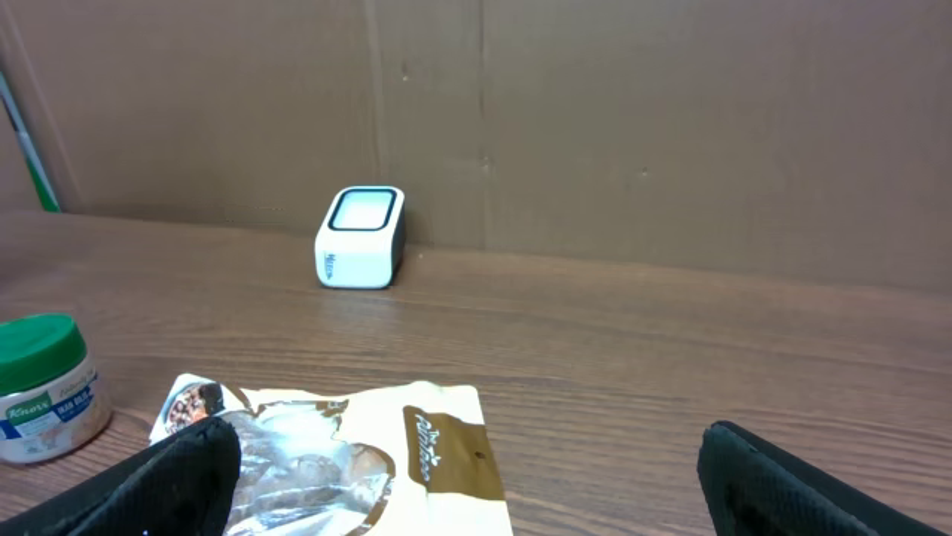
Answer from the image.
Would turning the camera left reduce the error in centring the green-lidded jar? yes
In the unaltered camera image, is the green-lidded jar to the left or right of the gripper? left
Would the test x < width / 2 evaluate to true for the green round cap seen at x=40, y=340? yes
